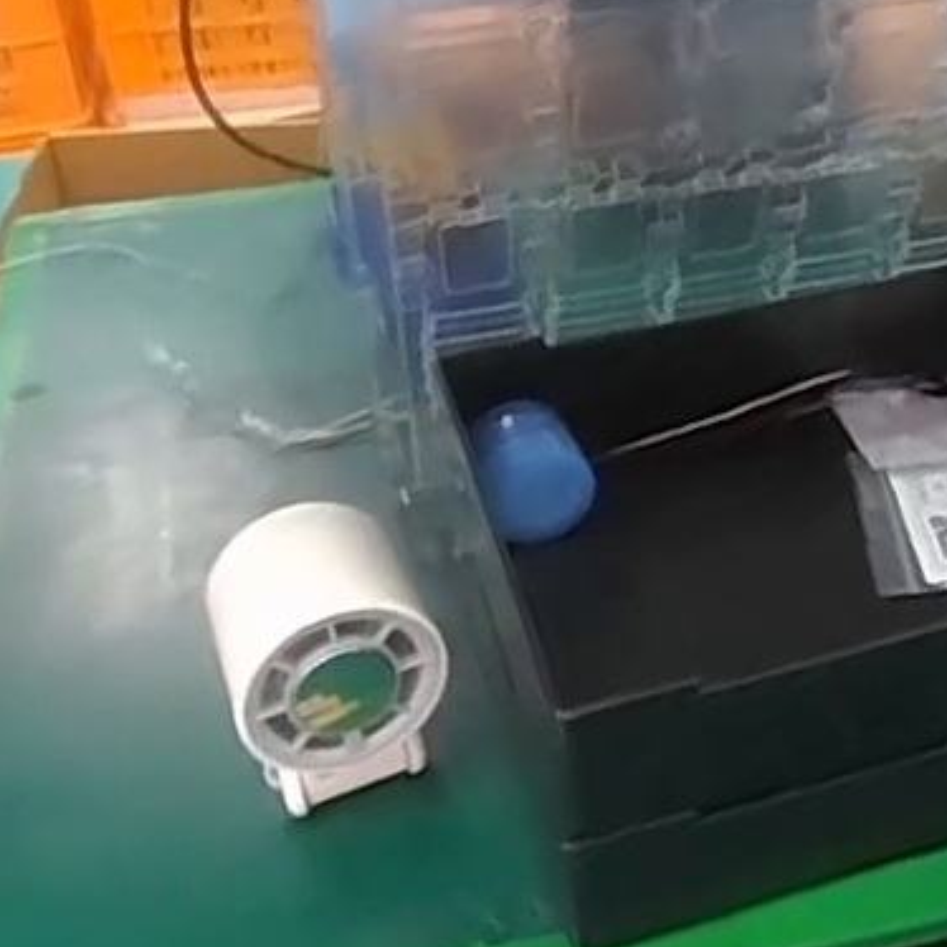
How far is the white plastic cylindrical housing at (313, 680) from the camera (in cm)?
44.6
